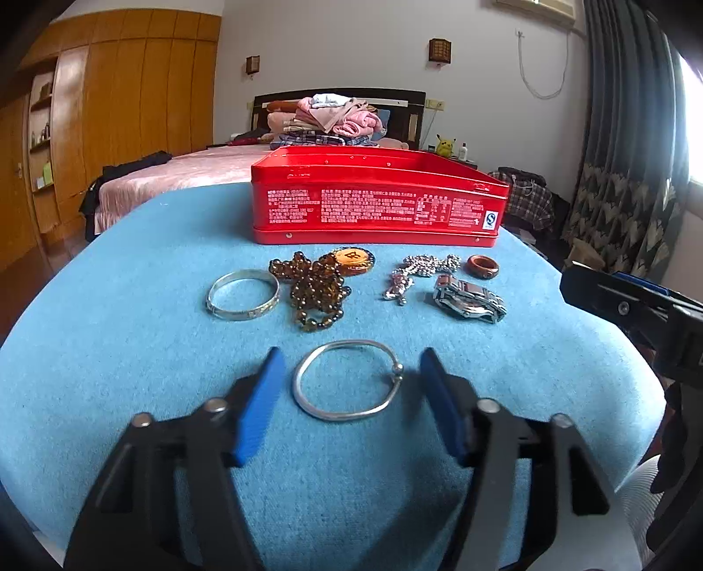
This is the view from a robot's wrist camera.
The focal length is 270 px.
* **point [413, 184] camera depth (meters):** 0.21
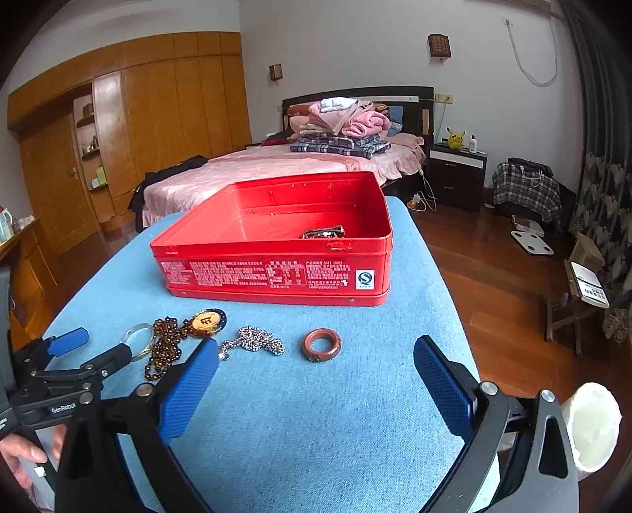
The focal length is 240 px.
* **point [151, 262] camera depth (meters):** 0.33
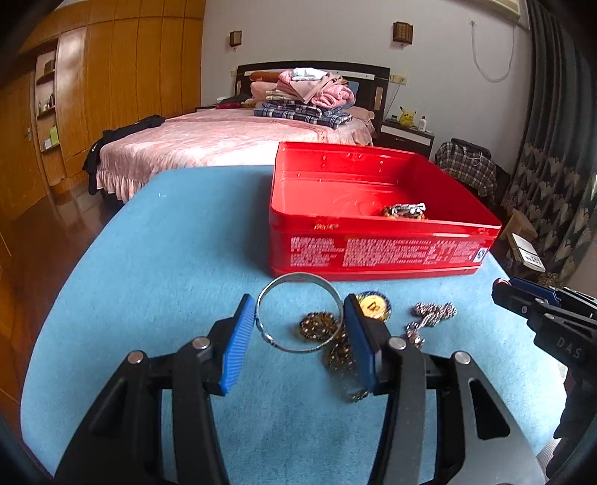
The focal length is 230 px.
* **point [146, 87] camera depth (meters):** 2.00
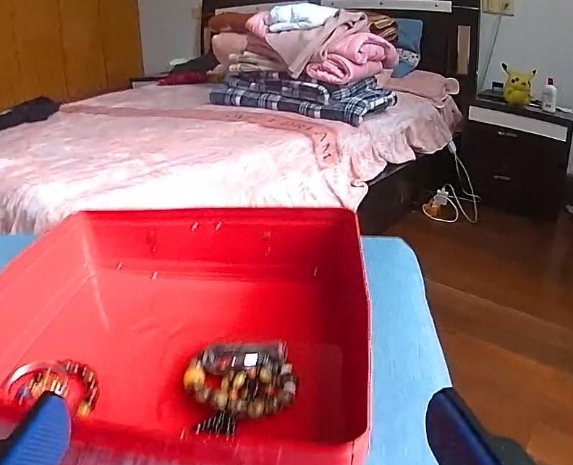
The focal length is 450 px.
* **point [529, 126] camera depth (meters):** 1.64
